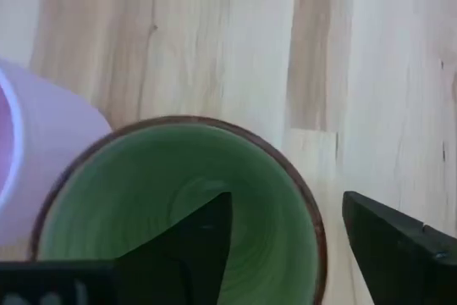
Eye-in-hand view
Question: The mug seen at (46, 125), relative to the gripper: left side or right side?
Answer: My answer: left.

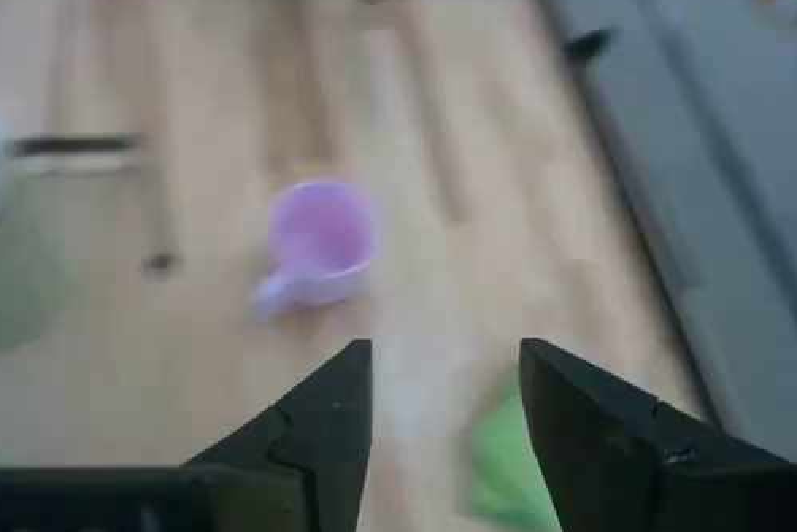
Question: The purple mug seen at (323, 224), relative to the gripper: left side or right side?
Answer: My answer: left.

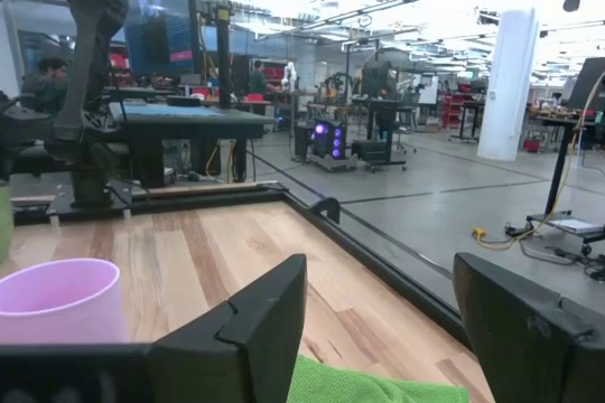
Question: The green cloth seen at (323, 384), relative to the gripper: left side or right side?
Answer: My answer: left.

